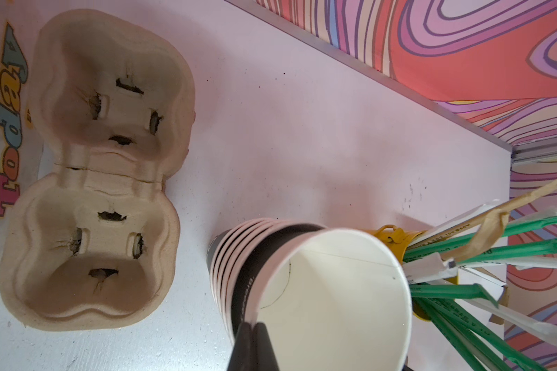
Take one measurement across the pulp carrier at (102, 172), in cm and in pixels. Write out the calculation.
Real size ≈ 21.3 cm
Edge pixels: (77, 330), (127, 22)
Apparent size = √((127 - 77)² + (330 - 22)²) = 312 px
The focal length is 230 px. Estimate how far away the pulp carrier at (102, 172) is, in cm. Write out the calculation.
Depth = focal length · real size / apparent size = 230 · 21.3 / 312 = 15.7 cm
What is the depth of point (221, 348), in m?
0.29
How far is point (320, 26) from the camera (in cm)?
37.7
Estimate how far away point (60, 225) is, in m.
0.18
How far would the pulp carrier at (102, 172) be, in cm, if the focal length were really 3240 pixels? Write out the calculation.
Depth = focal length · real size / apparent size = 3240 · 21.3 / 312 = 221.2 cm
